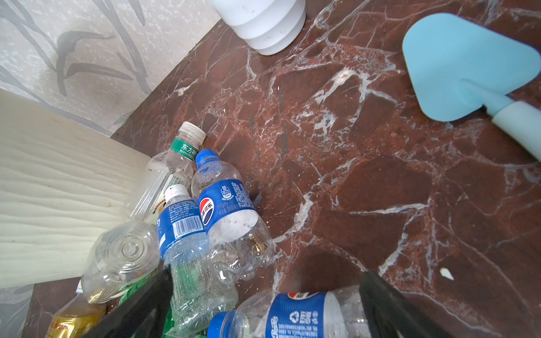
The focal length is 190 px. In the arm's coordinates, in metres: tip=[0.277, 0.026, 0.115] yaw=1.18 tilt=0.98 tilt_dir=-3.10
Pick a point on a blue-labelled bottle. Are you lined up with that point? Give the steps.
Blue-labelled bottle: at (295, 316)
Spot straight below the gripper: (322, 266)
Error right in the image: about -0.006 m
Error up in the image: about -0.026 m
Image right, in the arm's axes = (cos(yaw), sin(yaw)) = (cos(1.18), sin(1.18)) = (0.381, 0.925)
Image up, in the arm's axes = (-sin(yaw), cos(yaw)) = (-0.925, 0.381)
Move = error right * image right + error up * image up = -0.006 * (0.381, 0.925) + (-0.026) * (-0.925, 0.381) = (0.022, -0.015) m
Target = tip + move = (0.277, 0.026) + (0.022, -0.015) = (0.299, 0.011) m
Length of the move = sqrt(0.022^2 + (-0.015)^2) = 0.027 m
Lined up (within 0.02 m)? 0.027 >= 0.02, so no
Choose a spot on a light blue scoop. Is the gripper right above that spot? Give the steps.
Light blue scoop: at (462, 64)
Spot straight below the gripper: (322, 266)
Error right in the image: about 0.138 m
Error up in the image: about 0.146 m
Image right, in the arm's axes = (cos(yaw), sin(yaw)) = (cos(1.18), sin(1.18)) = (0.381, 0.925)
Image up, in the arm's axes = (-sin(yaw), cos(yaw)) = (-0.925, 0.381)
Move = error right * image right + error up * image up = 0.138 * (0.381, 0.925) + 0.146 * (-0.925, 0.381) = (-0.082, 0.183) m
Target = tip + move = (0.277, 0.026) + (-0.082, 0.183) = (0.195, 0.209) m
Length of the move = sqrt((-0.082)^2 + 0.183^2) = 0.201 m
Lined up (within 0.02 m)? 0.201 >= 0.02, so no
